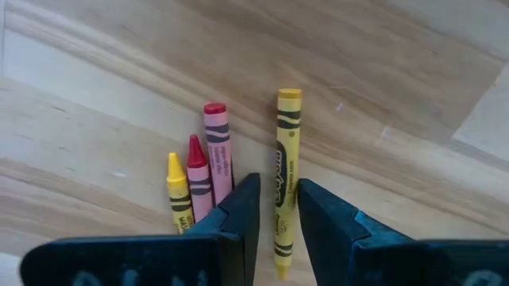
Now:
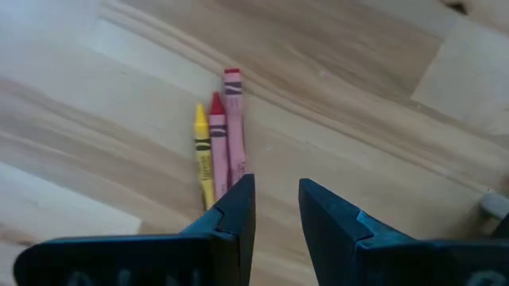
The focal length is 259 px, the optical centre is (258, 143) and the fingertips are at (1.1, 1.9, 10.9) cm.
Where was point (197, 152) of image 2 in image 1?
[174, 212]
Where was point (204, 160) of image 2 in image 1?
[183, 223]
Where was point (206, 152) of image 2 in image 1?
[185, 212]
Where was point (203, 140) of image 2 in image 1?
[180, 198]
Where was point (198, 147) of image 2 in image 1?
[174, 207]
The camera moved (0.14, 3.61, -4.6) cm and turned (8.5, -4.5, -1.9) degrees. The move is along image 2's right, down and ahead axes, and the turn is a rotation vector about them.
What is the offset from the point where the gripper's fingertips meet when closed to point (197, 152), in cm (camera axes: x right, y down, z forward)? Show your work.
Same point in image 1: (174, 212)
Lens distortion: small
Without the rotation = (174, 212) rotated by (-8.5, 4.5, 1.9) degrees = (189, 250)
Parallax in y = 250 − 152 = 98 px
Pixels from centre = 250 − 143 = 107 px
Depth = (focal length × move down − pixels from centre × move ahead) ÷ parallax = (259 × 3.61 − 107 × (-4.6)) ÷ 98 = (934.99 − (-492.2)) ÷ 98 = 1427.19 ÷ 98 = 14.6 cm
Right of the camera = (x − centre x) × depth ÷ focal length = (197 − 258) × 14.6 ÷ 259 = -3.4 cm
Down from the camera = (y − centre y) × depth ÷ focal length = (152 − 143) × 14.6 ÷ 259 = 0.5 cm
From the fingertips = (right, down, depth) − fingertips = (-3.4, 0.5, 14.6) − (1.1, 1.9, 10.9) = (-4.5, -1.4, 3.7) cm
Between the fingers? no
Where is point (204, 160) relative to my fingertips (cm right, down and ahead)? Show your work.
Same point in image 1: (183, 223)
Lens distortion: small
Without the rotation = (183, 223) rotated by (-8.5, 4.5, 1.9) degrees = (198, 263)
Parallax in y = 263 − 160 = 103 px
Pixels from centre = 263 − 143 = 120 px
Depth = (focal length × move down − pixels from centre × move ahead) ÷ parallax = (259 × 3.61 − 120 × (-4.6)) ÷ 103 = (934.99 − (-552)) ÷ 103 = 1486.99 ÷ 103 = 14.4 cm
Right of the camera = (x − centre x) × depth ÷ focal length = (204 − 258) × 14.4 ÷ 259 = -3.0 cm
Down from the camera = (y − centre y) × depth ÷ focal length = (160 − 143) × 14.4 ÷ 259 = 0.9 cm
From the fingertips = (right, down, depth) − fingertips = (-3.0, 0.9, 14.4) − (1.1, 1.9, 10.9) = (-4.1, -1.0, 3.5) cm
Between the fingers? no
